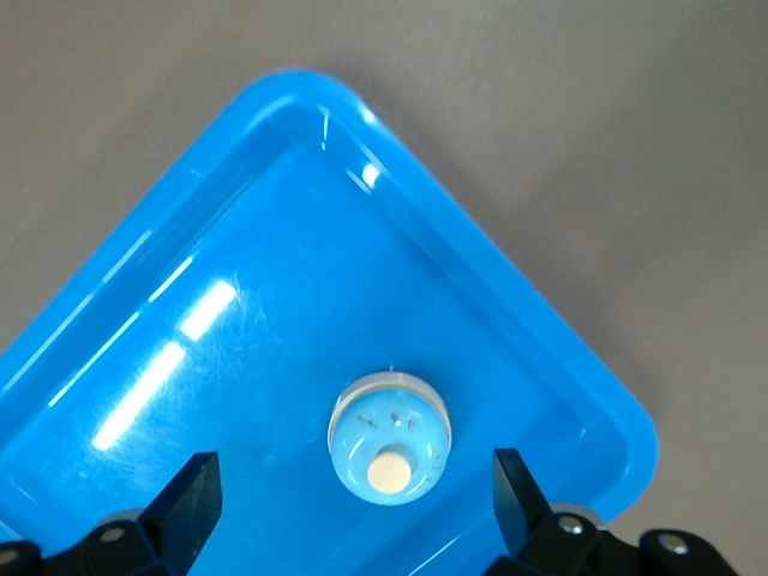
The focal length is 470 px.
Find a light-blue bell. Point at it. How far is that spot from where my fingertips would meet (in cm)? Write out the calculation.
Where the fingertips would meet: at (355, 458), depth ≈ 16.4 cm
Light-blue bell: at (390, 438), depth ≈ 21.5 cm
Ahead = object depth - fingertip depth = 21.5 - 16.4 = 5.1 cm
Right of the fingertips ≈ 1.3 cm
Down from the fingertips ≈ 0.9 cm
Total distance = √(ahead² + right² + down²) = √(5.1² + 1.3² + 0.9²) = 5.3 cm
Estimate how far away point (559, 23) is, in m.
0.215
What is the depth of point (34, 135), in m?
0.227
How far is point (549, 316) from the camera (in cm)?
21.0
